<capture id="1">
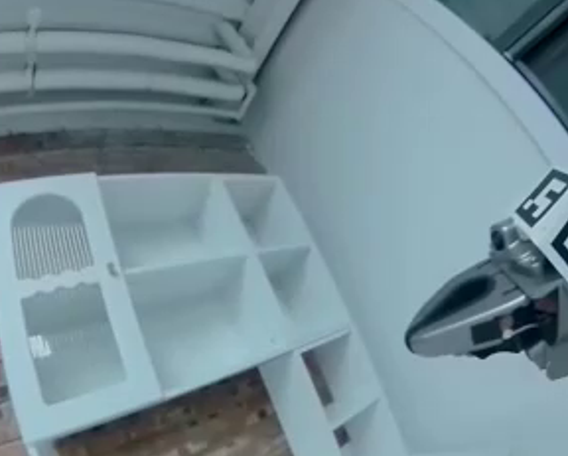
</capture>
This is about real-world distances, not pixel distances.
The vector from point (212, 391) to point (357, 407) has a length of 19.4 inches.
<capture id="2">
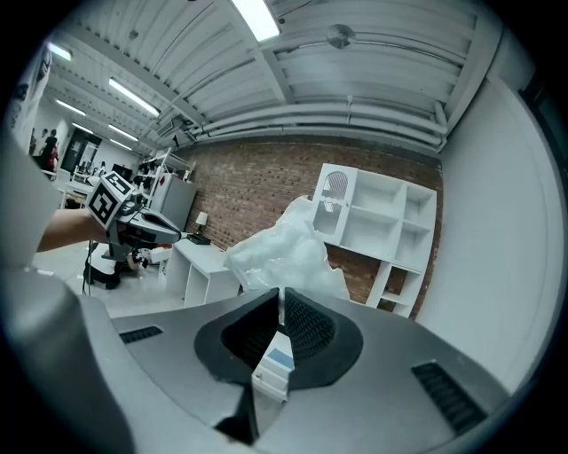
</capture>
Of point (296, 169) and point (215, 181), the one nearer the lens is point (296, 169).
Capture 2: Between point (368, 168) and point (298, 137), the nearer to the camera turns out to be point (368, 168).
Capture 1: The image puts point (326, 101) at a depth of 56.2 inches.
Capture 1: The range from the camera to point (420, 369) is 41.0 inches.
